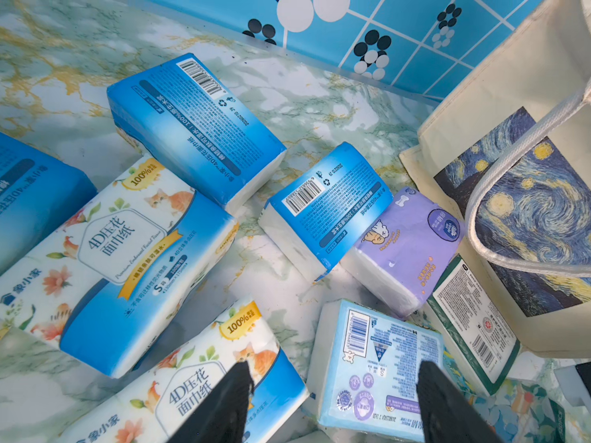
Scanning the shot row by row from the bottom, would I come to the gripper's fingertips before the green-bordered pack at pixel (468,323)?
yes
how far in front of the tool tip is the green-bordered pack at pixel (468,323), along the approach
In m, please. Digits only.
0.183
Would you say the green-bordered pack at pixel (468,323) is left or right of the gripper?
right
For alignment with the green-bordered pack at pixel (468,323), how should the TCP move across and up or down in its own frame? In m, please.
0.173 to the right, 0.165 down
